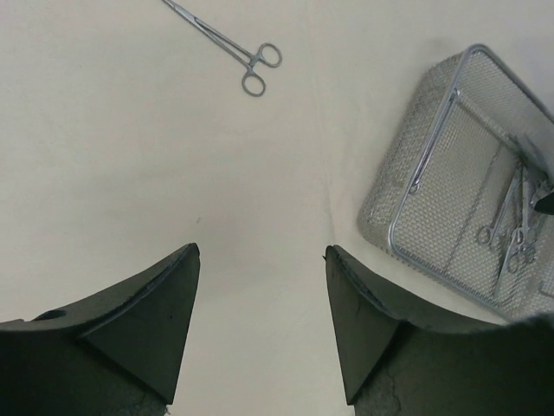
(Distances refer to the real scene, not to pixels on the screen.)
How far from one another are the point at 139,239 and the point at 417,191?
0.33 metres

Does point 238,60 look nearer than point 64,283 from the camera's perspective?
No

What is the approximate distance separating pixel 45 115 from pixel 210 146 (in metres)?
0.14

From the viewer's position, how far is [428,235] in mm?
447

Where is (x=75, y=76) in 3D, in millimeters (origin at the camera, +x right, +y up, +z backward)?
(-169, 114, -284)

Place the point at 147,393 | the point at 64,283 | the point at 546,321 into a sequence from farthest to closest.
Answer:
1. the point at 64,283
2. the point at 147,393
3. the point at 546,321

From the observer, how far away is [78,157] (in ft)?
0.95

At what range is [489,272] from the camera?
49.6cm

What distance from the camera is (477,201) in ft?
1.55

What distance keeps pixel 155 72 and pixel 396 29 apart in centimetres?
28.0

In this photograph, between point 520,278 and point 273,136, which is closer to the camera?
point 273,136

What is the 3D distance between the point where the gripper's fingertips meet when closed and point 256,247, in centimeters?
21.1

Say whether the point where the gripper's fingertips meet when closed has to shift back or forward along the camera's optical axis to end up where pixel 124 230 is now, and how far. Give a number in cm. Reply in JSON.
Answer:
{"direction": "forward", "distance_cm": 16.0}

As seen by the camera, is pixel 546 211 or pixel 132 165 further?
pixel 546 211

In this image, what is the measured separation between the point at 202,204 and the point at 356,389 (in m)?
0.26

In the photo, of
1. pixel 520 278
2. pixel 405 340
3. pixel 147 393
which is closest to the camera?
pixel 405 340

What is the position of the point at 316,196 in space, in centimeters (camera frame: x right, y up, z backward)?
(4.6, 1.7, -37.9)

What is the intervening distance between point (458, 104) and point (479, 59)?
0.250 feet

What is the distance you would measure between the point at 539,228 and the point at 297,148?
0.43 metres

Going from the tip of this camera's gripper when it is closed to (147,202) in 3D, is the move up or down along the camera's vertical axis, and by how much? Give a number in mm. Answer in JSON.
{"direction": "up", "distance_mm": 26}

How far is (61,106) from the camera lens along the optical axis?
0.927 feet

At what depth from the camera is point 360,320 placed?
3.58 inches

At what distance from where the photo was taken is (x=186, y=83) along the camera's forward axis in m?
0.32

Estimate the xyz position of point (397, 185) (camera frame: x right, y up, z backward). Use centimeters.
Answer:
(12.8, 2.8, -35.6)

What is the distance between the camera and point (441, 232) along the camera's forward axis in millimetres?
454

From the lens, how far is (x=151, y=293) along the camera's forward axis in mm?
92

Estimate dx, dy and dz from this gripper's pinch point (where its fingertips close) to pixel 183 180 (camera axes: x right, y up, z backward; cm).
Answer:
(-8.2, 4.7, -17.6)
